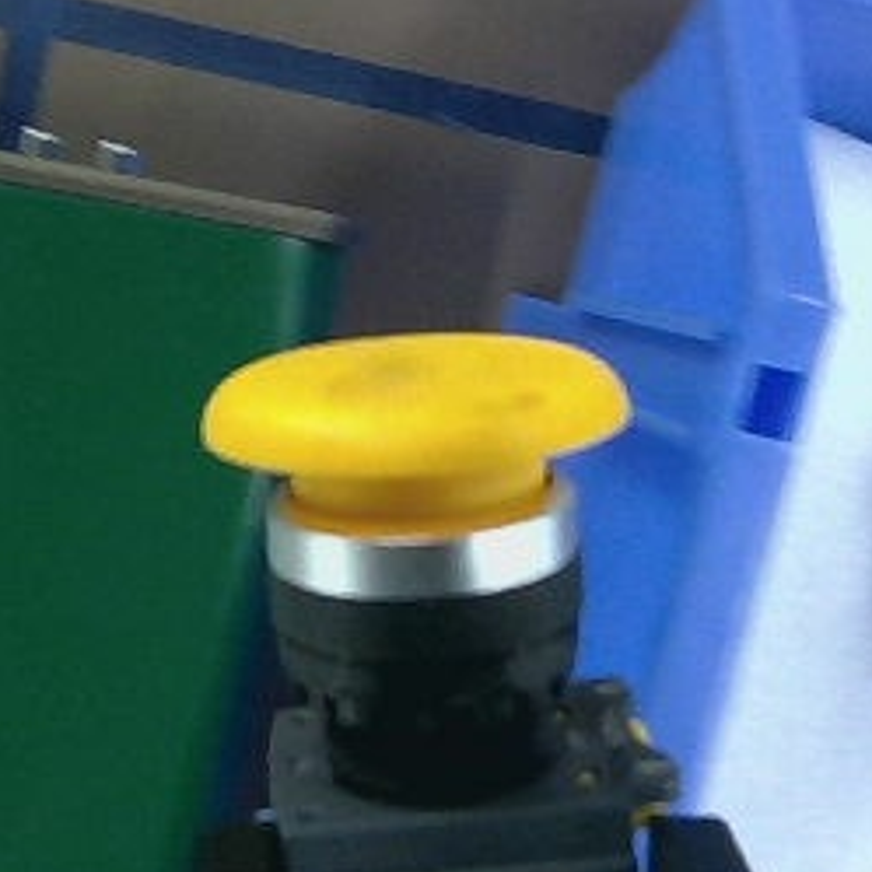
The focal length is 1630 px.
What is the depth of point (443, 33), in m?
0.364
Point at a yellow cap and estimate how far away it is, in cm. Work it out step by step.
Location: (428, 436)
Endpoints: (204, 434), (607, 434)
Apparent size = 607 - 204 = 403 px
True size ~ 3.9 cm
Depth = focal length * true size / apparent size = 1630 * 3.9 / 403 = 15.8 cm
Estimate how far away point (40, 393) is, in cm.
29.1
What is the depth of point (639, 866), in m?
0.152
